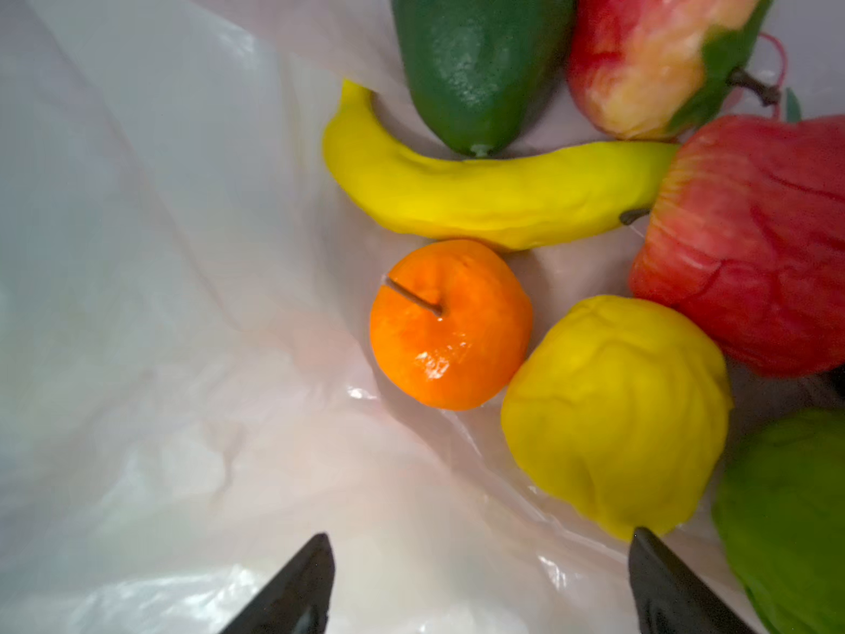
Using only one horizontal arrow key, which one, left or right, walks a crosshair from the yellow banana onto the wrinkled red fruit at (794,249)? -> right
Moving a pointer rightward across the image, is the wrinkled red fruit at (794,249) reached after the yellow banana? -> yes
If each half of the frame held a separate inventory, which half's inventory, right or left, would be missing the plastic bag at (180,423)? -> right
